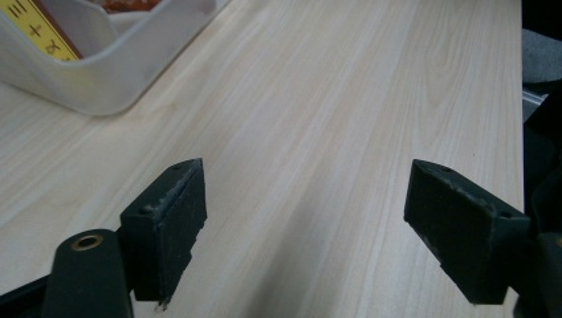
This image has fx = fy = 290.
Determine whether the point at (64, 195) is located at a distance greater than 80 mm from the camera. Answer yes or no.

Yes

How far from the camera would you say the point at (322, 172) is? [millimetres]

Depth: 182 mm.

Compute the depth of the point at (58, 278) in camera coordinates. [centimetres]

About 5.3 cm from the camera.

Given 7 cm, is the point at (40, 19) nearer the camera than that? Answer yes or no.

No

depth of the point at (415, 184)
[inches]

The depth is 3.7 in.

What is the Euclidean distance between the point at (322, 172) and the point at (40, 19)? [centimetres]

I get 17.5 cm.

